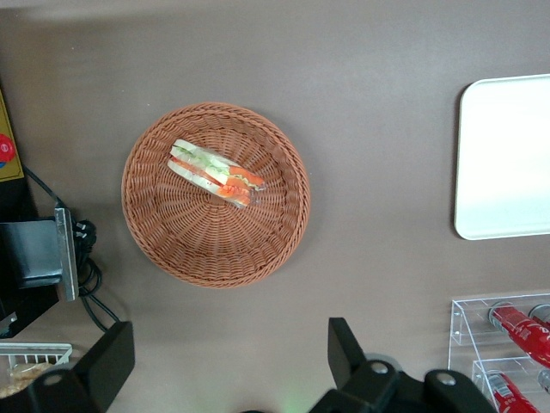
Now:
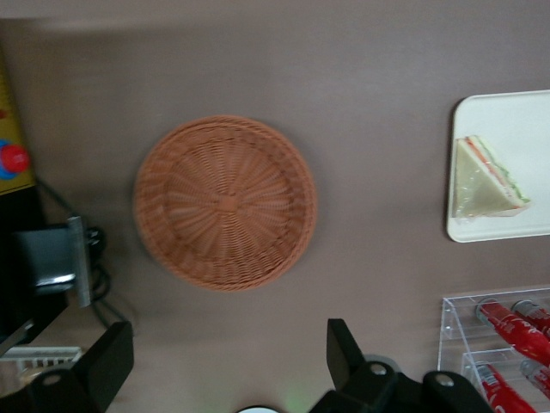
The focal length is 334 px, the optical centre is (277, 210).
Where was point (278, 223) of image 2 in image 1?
[271, 217]
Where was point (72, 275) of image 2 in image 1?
[60, 269]
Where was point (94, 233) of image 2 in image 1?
[84, 226]
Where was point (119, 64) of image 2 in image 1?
[108, 52]
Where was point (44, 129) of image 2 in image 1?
[33, 120]
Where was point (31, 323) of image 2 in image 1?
[14, 316]
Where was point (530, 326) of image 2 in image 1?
[548, 332]
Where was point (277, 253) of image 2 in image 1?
[270, 249]
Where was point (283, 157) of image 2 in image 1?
[274, 146]
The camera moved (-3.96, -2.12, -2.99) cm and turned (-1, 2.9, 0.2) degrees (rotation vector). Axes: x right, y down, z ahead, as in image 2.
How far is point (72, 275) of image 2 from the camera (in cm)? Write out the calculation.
In image 1: (60, 269)
Lens distortion: small
Without the rotation = (60, 269) rotated by (1, -2.9, -0.2) degrees = (36, 266)
Disparity in x = 36 - 72 = -36 px
Pixels from centre = 36 - 277 = -241 px
Depth = (focal length * move right - pixels from centre * move ahead) / disparity = (334 * (-3.96) - (-241) * (-2.99)) / (-36) = (-1322.64 - 720.59) / (-36) = -2043.23 / (-36) = 56.8 cm
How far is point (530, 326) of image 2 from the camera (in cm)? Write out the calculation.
In image 1: (548, 332)
Lens distortion: small
Without the rotation = (548, 332) rotated by (1, -2.9, -0.2) degrees = (520, 320)
Disparity in x = 520 - 530 = -10 px
Pixels from centre = 520 - 277 = 243 px
Depth = (focal length * move right - pixels from centre * move ahead) / disparity = (334 * (-3.96) - 243 * (-2.99)) / (-10) = (-1322.64 - (-726.57)) / (-10) = -596.07 / (-10) = 59.6 cm
